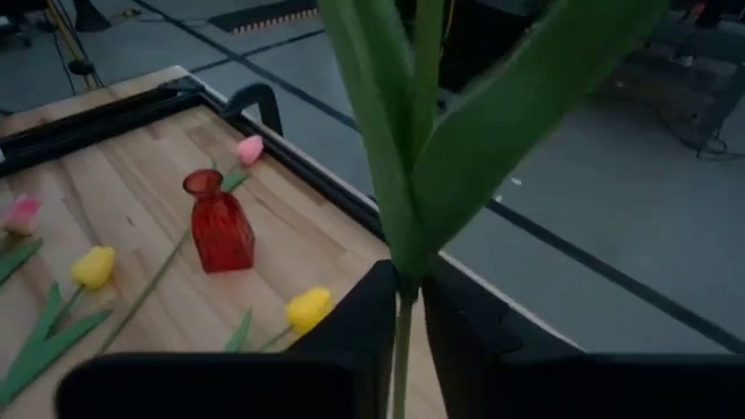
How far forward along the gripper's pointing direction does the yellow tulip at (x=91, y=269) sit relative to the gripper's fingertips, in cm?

24.2 centimetres.

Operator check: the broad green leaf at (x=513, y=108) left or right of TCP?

Right.

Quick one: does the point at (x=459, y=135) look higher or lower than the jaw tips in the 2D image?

Higher.

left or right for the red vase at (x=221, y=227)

Left.

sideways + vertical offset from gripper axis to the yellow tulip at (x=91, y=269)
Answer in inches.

11.9 inches left, 5.3 inches down.

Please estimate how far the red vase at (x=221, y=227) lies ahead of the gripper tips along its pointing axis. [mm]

257 millimetres.

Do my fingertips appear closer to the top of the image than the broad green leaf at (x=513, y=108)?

No.

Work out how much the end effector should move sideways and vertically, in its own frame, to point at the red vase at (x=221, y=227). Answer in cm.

16.7 centimetres left, 9.4 centimetres down.

